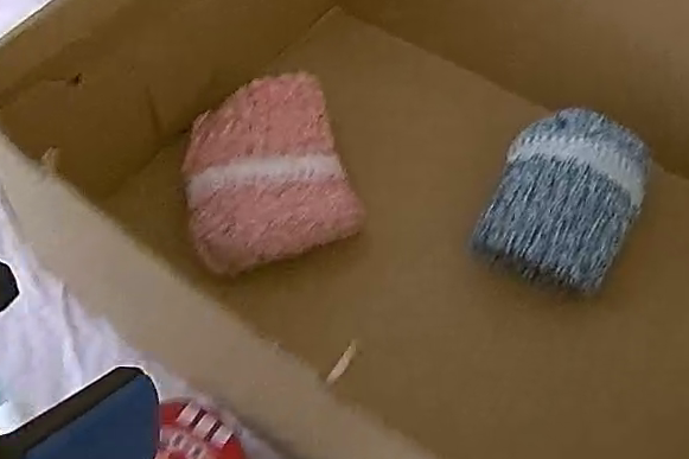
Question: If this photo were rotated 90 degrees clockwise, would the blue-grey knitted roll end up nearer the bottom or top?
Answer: bottom

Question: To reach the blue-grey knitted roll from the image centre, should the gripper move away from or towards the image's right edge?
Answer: towards

